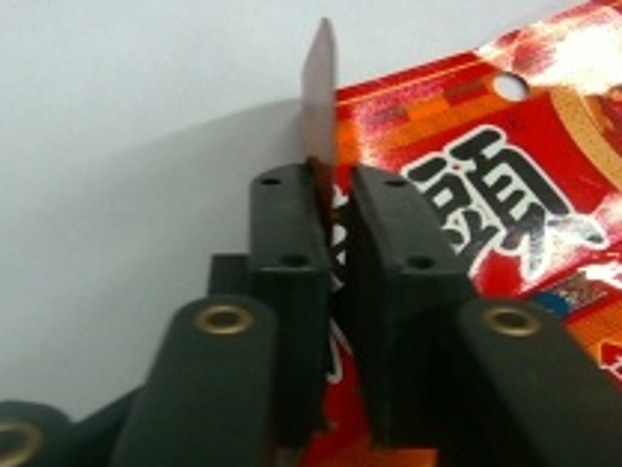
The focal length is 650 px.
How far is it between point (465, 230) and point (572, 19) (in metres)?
0.067

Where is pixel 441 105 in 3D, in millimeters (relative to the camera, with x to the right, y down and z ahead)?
(26, -25, 131)

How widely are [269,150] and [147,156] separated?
0.022 meters

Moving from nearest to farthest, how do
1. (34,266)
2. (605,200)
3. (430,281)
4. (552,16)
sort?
1. (430,281)
2. (34,266)
3. (605,200)
4. (552,16)

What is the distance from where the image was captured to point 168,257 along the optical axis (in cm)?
10.5

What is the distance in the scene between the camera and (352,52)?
0.137 meters

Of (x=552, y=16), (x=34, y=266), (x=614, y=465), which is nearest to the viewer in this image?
(x=614, y=465)

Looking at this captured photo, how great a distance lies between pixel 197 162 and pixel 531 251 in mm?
61

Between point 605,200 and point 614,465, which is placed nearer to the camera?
point 614,465

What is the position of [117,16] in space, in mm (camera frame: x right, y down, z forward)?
(-38, -43, 128)

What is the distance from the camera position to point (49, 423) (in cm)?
6.1

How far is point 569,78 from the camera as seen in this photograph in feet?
0.455

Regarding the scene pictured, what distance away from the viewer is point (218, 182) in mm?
114

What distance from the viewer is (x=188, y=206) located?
4.36 inches

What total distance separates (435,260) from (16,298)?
63mm

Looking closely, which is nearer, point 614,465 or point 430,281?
point 614,465

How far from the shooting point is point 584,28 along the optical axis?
147 mm

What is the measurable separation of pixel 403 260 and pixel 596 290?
5.0 centimetres

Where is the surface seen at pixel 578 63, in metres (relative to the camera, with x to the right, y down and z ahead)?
(0.057, -0.036, 0.141)

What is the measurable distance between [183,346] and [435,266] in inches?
1.24

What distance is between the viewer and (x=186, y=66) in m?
0.125

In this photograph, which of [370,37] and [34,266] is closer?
[34,266]

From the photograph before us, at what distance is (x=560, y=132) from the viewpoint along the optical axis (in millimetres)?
131
